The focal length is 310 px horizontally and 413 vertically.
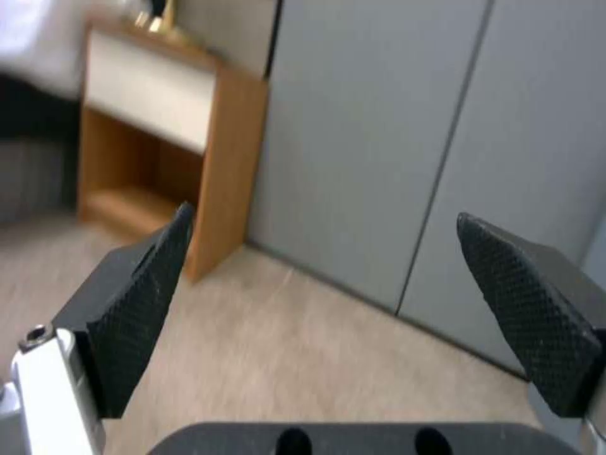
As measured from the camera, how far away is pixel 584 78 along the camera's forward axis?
29.20 inches

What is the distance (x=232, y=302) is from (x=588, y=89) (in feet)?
3.144

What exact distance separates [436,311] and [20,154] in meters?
1.168

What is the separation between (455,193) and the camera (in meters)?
0.865

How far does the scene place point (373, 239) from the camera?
0.952 meters

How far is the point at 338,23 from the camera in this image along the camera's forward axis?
0.871 metres

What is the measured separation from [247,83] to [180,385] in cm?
57.3

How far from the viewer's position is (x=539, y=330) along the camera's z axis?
8.1 cm

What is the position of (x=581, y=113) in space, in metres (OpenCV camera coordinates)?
(0.689, -0.215, 0.755)

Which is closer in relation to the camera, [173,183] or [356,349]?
[356,349]

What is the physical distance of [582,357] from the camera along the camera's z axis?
0.069 m

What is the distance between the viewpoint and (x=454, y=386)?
0.778 metres

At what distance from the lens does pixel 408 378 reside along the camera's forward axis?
741 mm

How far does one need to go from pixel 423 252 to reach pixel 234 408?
2.119ft

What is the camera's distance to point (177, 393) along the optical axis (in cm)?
51.0

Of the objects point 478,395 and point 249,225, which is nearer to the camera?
point 478,395

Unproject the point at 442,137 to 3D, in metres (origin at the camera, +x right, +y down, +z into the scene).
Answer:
(0.385, -0.190, 0.850)

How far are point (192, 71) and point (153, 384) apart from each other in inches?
19.45

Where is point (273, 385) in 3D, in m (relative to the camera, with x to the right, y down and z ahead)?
(-0.057, 0.226, 0.590)

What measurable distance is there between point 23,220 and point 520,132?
127.2cm

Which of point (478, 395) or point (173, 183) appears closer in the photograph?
point (478, 395)
